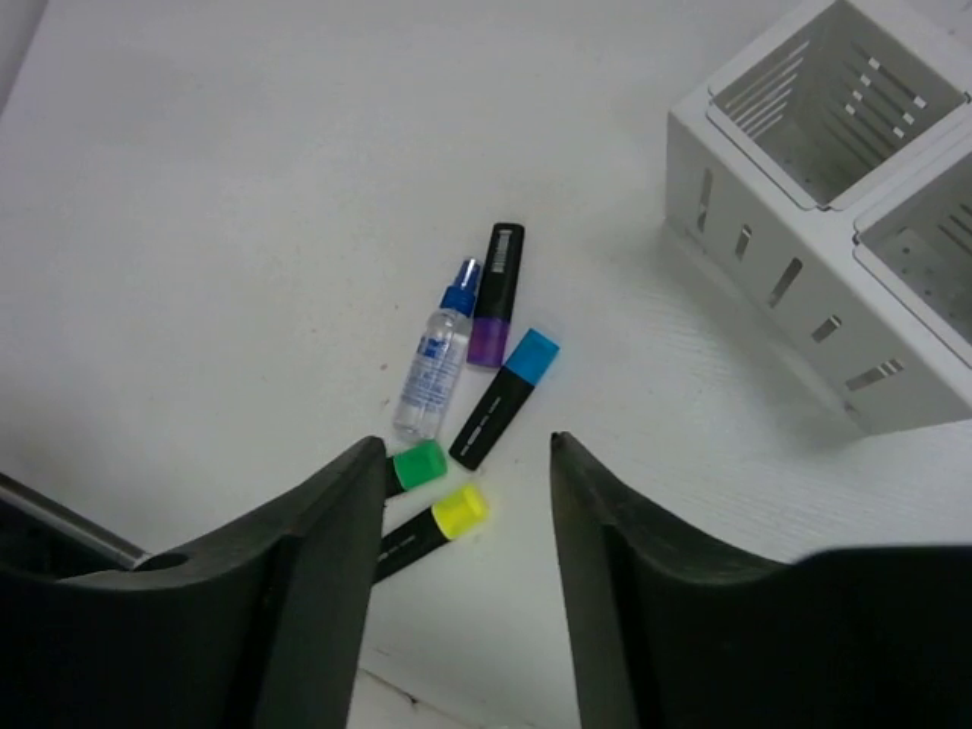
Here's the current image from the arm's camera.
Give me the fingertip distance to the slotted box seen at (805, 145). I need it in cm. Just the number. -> 31.9
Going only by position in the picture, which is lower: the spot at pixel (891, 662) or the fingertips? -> the spot at pixel (891, 662)
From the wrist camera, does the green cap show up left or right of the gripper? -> left
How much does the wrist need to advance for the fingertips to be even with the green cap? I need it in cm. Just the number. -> 13.1
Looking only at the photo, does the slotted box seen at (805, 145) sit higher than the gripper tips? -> yes
